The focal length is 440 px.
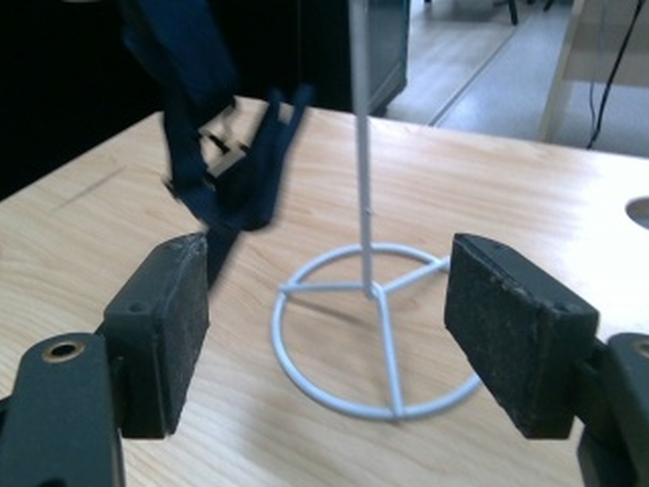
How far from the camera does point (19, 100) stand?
94.5 centimetres

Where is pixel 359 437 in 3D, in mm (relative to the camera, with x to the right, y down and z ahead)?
(18, 99, 226)

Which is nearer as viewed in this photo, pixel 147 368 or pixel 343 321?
pixel 147 368

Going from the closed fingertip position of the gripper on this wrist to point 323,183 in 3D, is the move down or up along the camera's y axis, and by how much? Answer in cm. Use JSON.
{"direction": "up", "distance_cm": 6.1}

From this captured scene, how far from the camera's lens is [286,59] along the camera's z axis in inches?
52.43

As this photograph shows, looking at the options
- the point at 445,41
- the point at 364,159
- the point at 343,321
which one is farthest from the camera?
the point at 445,41

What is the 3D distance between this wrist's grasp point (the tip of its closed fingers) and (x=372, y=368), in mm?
160

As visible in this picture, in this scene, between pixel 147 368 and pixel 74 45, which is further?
pixel 74 45

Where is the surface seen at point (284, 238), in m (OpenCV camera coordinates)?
(-0.032, -0.004, 0.350)

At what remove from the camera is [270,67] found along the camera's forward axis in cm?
136.8

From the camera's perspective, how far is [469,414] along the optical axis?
0.232 meters

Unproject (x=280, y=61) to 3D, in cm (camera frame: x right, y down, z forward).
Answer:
(-13.5, -55.7, 134.2)

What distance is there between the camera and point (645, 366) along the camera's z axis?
0.065m

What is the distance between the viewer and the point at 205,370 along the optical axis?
0.261 m

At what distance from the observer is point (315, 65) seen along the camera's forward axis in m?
1.386

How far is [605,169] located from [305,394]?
32.9 cm

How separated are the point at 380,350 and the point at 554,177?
23.8 centimetres

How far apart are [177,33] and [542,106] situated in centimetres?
209.2

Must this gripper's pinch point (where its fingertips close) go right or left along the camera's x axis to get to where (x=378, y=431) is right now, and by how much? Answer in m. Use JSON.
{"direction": "right", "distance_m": 0.026}

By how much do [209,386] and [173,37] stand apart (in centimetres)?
18.7

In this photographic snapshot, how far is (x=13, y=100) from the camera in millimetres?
933

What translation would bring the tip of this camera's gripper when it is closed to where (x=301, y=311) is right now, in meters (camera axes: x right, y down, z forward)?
(-0.017, 0.038, 0.179)

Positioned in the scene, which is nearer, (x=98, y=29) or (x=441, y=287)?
(x=441, y=287)

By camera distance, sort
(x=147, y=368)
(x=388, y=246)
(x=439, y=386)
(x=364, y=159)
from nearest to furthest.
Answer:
(x=147, y=368)
(x=364, y=159)
(x=439, y=386)
(x=388, y=246)

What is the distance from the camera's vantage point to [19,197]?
0.431 meters

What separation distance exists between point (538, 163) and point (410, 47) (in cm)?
253.4

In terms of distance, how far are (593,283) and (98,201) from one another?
0.414m
